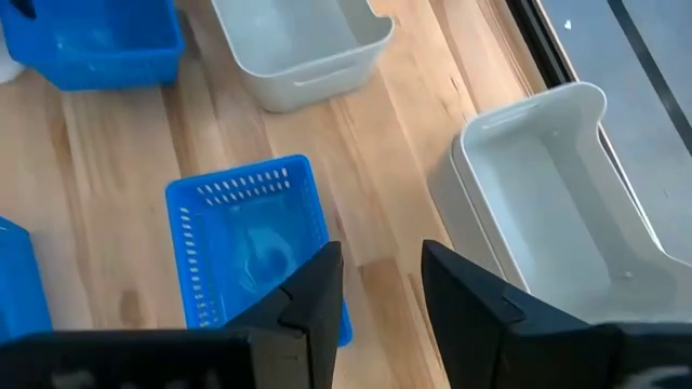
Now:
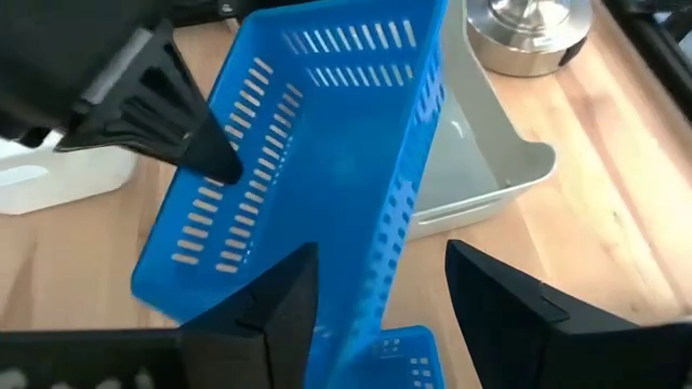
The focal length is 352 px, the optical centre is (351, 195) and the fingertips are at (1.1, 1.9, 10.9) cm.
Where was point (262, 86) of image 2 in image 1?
out of view
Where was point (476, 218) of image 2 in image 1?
[347, 86]
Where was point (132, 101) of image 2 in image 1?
out of view
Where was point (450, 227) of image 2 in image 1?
[326, 94]
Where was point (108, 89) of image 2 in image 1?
out of view
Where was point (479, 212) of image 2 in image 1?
[347, 77]
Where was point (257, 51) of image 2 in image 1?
out of view
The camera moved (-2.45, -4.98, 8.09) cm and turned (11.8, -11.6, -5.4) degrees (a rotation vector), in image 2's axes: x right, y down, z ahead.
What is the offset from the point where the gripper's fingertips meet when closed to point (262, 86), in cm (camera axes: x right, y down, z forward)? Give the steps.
Same point in image 1: out of view, so can't triangulate
Depth ~ 21.2 cm
Right of the camera = (x - centre x) * depth / focal length = (262 - 351) * 21.2 / 352 = -5.4 cm
Down from the camera = (y - centre y) * depth / focal length = (86 - 195) * 21.2 / 352 = -6.6 cm
Offset = (right, down, depth) - fingertips = (-5.4, -6.6, 21.2) - (1.1, 1.9, 10.9) = (-6.5, -8.5, 10.3) cm
Between the fingers? no
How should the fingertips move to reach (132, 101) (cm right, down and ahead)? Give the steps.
Same point in image 1: out of view, so can't triangulate
Depth ~ 14.2 cm
Right of the camera = (x - centre x) * depth / focal length = (132 - 351) * 14.2 / 352 = -8.8 cm
Down from the camera = (y - centre y) * depth / focal length = (101 - 195) * 14.2 / 352 = -3.8 cm
Offset = (right, down, depth) - fingertips = (-8.8, -3.8, 14.2) - (1.1, 1.9, 10.9) = (-9.9, -5.7, 3.3) cm
Between the fingers? no
